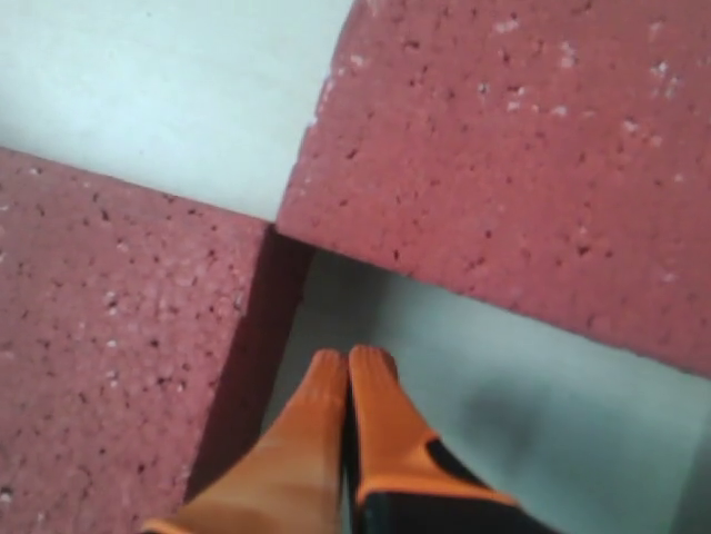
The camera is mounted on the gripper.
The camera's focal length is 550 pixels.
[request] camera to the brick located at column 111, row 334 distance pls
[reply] About 12.1 cm
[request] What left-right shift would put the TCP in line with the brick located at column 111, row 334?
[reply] 5.2 cm left
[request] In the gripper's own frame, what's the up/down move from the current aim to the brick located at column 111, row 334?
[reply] 1.1 cm up
